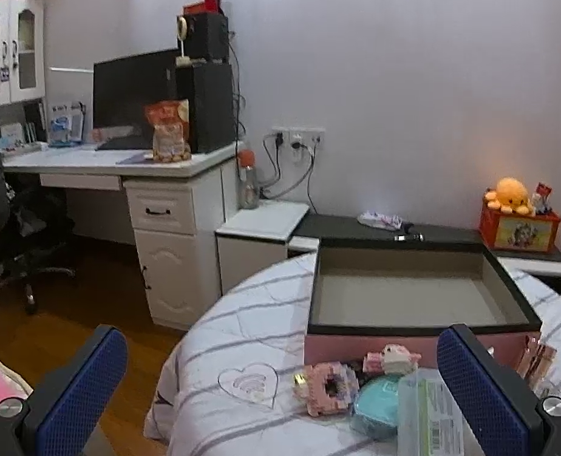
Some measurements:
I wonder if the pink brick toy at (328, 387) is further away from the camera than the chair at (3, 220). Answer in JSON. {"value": false}
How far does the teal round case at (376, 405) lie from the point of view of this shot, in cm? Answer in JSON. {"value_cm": 30.9}
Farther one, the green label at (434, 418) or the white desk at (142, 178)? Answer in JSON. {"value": "white desk"}
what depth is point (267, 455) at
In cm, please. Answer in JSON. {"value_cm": 28.7}
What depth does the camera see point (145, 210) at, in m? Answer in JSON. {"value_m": 1.368}
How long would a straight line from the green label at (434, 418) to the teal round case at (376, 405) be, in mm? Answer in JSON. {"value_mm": 64}
